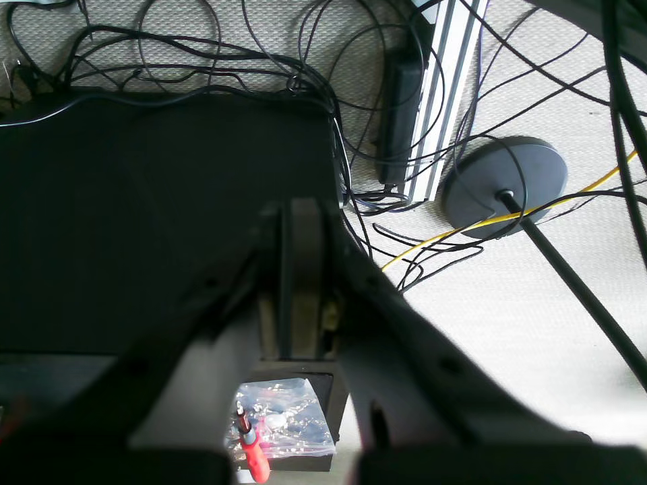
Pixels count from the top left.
Q1. Straight-line distance, pixel (x=386, y=191) to the pale carpet at (x=534, y=323)? Use metres. Reply in plain English.
A1. Pixel (x=386, y=191) and the pale carpet at (x=534, y=323) sit about 0.658 meters from each other.

Q2. what is distance of the pale carpet at (x=534, y=323) to the camera
Use metres. Reply in plain English.
A2. The estimated depth of the pale carpet at (x=534, y=323) from the camera is 1.048 meters.

Q3. Between pixel (x=178, y=108) and pixel (x=572, y=121), which is further from where the shot was taken? Reply in plain English.
A3. From the camera's viewpoint, the farther of pixel (x=572, y=121) and pixel (x=178, y=108) is pixel (x=572, y=121).

Q4. distance from camera to the dark black case at (x=96, y=216)? Use metres. Reply in plain English.
A4. The picture puts the dark black case at (x=96, y=216) at a depth of 0.326 meters.

Q5. Find the difference in distance from the camera, pixel (x=512, y=379) versus pixel (x=386, y=191). Use metres. Reply in plain English.
A5. How much farther pixel (x=512, y=379) is than pixel (x=386, y=191) from the camera: 0.519 meters.

Q6. Report the point-to-point distance between the dark black case at (x=96, y=216) and pixel (x=572, y=121). Use metres. Reply in plain English.
A6. The dark black case at (x=96, y=216) and pixel (x=572, y=121) are 0.772 meters apart.

